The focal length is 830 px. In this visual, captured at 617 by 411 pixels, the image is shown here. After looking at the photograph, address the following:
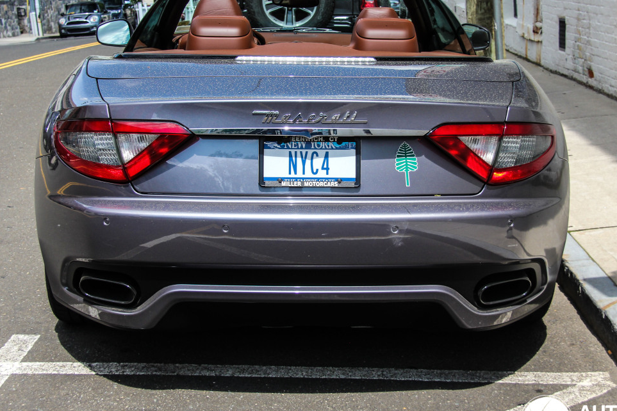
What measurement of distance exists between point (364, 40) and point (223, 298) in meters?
1.55

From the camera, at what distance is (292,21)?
684 cm

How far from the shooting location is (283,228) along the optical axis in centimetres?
287

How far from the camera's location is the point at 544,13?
39.5ft

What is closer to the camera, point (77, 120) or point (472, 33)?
point (77, 120)

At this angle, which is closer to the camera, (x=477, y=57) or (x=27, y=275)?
(x=477, y=57)

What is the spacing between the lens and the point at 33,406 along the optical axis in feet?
10.5

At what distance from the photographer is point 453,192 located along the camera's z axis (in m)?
2.96

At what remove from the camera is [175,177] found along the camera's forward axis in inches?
116

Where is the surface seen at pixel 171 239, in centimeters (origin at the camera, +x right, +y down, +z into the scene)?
(-48, 12, 290)

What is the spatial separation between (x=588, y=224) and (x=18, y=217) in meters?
3.78

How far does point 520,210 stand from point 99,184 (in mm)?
1514

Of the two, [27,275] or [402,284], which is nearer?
[402,284]

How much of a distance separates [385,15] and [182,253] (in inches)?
73.8

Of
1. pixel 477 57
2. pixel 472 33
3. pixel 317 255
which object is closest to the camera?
pixel 317 255

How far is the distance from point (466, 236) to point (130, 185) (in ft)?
3.93

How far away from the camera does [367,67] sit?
127 inches

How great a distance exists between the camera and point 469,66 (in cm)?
339

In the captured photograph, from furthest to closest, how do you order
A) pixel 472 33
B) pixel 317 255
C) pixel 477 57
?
pixel 472 33
pixel 477 57
pixel 317 255

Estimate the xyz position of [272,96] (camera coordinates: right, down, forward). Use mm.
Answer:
(-127, -384, 2935)

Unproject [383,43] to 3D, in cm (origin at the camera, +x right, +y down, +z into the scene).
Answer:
(35, -76, 390)

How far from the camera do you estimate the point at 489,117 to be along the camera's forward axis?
9.77 ft

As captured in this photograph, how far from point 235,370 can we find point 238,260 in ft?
2.47
